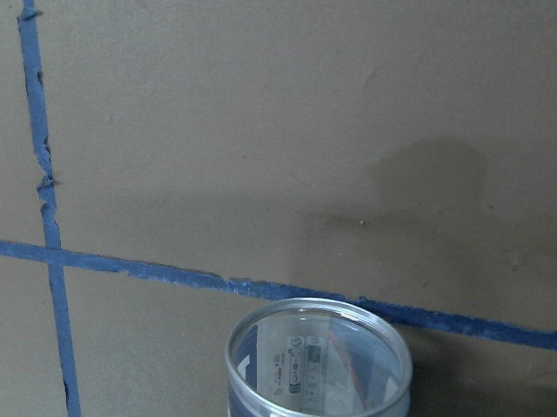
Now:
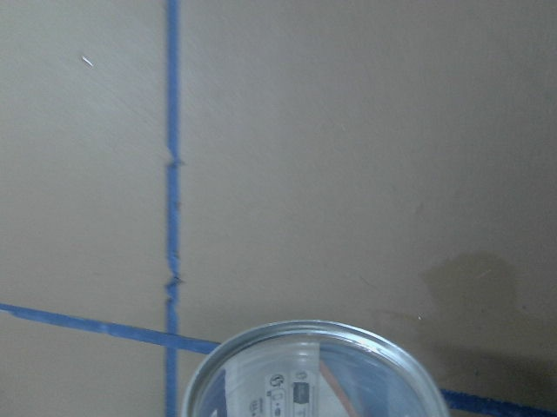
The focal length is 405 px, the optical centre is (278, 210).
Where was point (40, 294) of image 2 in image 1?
out of view
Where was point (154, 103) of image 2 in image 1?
out of view
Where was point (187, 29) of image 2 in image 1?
out of view
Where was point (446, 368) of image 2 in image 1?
[390, 280]
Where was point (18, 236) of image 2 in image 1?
out of view
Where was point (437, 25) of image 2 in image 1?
out of view
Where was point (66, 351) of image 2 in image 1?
out of view
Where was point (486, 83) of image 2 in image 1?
out of view
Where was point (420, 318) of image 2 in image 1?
[363, 222]
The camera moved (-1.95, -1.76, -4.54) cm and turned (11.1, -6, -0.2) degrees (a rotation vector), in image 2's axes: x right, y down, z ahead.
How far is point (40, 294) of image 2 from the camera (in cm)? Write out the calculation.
Match in image 1: out of view, so can't triangulate
Depth by eye ~ 28.6 cm
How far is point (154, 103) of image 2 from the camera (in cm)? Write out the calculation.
Match in image 1: out of view, so can't triangulate
Depth by eye ~ 23.9 cm
